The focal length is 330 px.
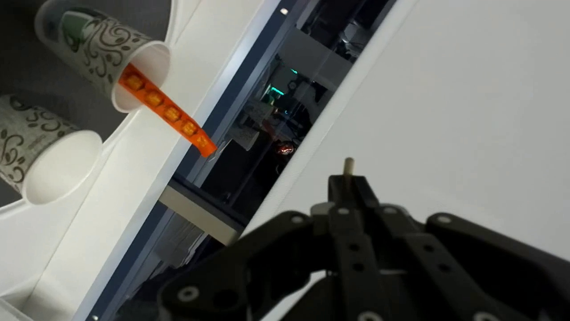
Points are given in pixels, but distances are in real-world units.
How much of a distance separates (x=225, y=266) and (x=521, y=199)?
792 mm

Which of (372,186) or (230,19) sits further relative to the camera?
(372,186)

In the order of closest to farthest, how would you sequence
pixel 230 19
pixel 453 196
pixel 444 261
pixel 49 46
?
pixel 444 261 → pixel 49 46 → pixel 230 19 → pixel 453 196

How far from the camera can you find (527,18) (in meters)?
0.691

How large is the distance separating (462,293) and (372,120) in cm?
67.9

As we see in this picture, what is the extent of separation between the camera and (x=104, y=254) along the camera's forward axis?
2.301 feet

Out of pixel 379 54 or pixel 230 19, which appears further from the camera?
pixel 379 54

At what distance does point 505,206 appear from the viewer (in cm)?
69.9

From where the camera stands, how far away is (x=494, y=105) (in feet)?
2.293

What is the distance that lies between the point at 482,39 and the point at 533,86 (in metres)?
0.144

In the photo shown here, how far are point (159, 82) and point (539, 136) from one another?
2.443 ft

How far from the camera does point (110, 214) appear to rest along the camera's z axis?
2.264 ft

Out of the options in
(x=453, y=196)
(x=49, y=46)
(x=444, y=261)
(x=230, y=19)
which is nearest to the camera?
(x=444, y=261)

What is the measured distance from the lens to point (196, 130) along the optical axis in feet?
1.421

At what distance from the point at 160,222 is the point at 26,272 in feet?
1.099

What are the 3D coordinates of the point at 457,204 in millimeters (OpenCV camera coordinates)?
(368, 94, 710)

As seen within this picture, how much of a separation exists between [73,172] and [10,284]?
0.449 metres

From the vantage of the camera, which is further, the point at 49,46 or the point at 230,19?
the point at 230,19

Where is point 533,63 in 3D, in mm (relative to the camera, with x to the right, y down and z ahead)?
(518, -207, 689)

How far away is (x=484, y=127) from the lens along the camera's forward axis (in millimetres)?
701

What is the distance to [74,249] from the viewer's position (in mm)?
702

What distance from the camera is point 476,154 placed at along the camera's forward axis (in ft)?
2.309

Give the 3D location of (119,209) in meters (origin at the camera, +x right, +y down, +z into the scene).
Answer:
(-0.354, 0.101, 0.689)
